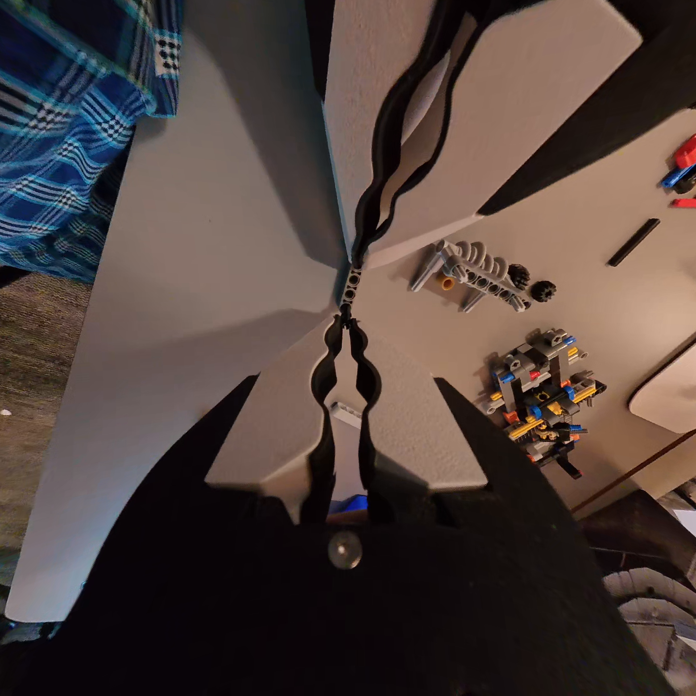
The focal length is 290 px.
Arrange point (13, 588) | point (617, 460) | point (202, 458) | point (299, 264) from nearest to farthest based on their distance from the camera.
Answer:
point (202, 458)
point (299, 264)
point (13, 588)
point (617, 460)

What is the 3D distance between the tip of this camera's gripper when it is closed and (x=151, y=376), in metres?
0.12

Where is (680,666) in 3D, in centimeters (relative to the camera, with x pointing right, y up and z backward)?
(37.6, -35.9, -33.0)

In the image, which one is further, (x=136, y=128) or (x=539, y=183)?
(x=136, y=128)

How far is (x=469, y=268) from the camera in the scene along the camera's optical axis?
136 mm

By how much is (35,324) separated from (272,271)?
1103 mm

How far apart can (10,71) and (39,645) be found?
2.28 metres

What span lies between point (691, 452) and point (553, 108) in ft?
1.86

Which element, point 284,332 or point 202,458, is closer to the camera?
point 202,458

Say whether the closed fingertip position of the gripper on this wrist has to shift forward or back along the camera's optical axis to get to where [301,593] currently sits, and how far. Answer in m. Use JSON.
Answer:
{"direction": "back", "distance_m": 0.108}

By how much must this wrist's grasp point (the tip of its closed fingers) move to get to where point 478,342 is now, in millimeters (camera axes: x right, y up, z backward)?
(90, -11, -51)

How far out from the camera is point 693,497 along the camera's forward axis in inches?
115.96

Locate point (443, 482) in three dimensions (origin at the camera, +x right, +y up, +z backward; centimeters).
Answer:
(2.1, -3.0, -6.4)

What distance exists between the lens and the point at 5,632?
4.395ft

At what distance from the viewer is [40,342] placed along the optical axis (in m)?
0.87

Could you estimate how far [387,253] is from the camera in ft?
0.39

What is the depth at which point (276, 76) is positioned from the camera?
0.11 m

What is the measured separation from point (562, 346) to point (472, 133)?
0.18 metres

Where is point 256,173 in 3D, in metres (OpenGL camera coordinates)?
(-0.038, 0.074, -0.123)

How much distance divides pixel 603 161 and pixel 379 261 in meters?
0.13

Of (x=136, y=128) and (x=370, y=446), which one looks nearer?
(x=370, y=446)

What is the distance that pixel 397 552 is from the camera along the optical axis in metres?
0.05

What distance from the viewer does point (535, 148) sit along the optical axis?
6.7 centimetres

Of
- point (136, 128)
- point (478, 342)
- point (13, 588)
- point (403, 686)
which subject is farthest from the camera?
point (13, 588)

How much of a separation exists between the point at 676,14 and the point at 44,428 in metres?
1.52

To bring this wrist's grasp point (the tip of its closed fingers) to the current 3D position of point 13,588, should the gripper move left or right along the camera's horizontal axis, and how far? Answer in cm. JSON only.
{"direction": "left", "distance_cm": 28.2}

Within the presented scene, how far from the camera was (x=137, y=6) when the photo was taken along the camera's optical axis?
63mm
